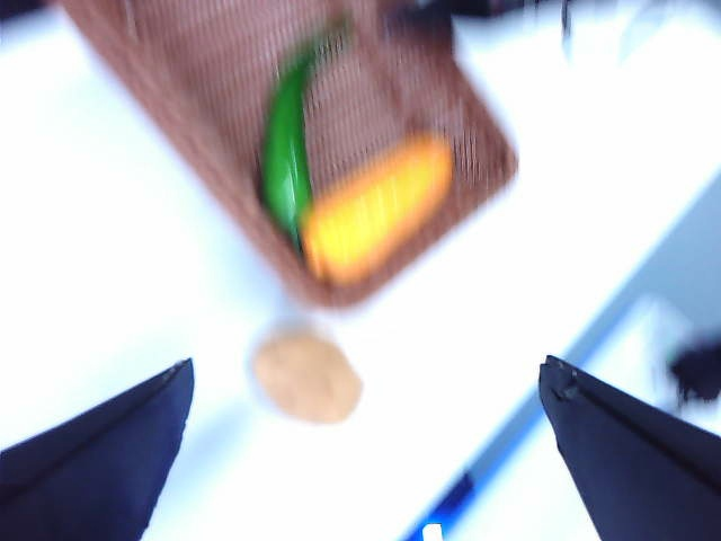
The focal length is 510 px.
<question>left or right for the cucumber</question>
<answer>left</answer>
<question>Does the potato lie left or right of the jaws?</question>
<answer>left</answer>
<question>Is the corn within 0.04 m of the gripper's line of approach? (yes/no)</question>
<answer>Yes</answer>
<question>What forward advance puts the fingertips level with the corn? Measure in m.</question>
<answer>0.241</answer>
